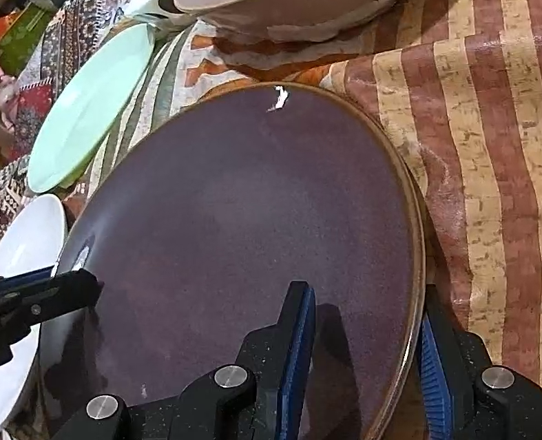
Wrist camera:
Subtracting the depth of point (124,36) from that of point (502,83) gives -26.9 cm.
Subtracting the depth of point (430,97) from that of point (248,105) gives 4.3 cm.
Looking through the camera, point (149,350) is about 16.8 cm away.
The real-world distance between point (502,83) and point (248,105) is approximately 10.5 cm.
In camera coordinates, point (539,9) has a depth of 13.1 cm.
